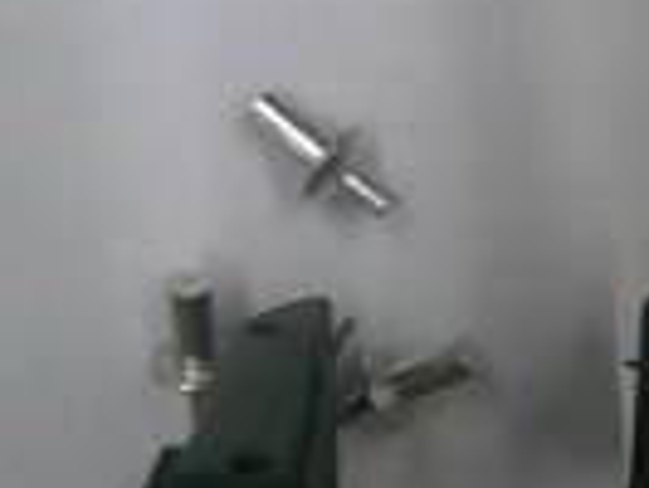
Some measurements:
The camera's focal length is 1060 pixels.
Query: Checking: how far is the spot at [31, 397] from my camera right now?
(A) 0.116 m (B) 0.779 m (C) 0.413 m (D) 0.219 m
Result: (A)
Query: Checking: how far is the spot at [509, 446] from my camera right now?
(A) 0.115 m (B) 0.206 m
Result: (A)
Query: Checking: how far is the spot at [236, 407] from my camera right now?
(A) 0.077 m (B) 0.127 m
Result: (A)
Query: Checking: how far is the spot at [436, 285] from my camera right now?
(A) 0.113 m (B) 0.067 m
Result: (A)
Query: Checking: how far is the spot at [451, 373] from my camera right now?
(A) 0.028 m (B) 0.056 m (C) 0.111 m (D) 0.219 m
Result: (C)
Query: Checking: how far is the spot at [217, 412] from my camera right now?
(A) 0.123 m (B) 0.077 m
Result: (B)
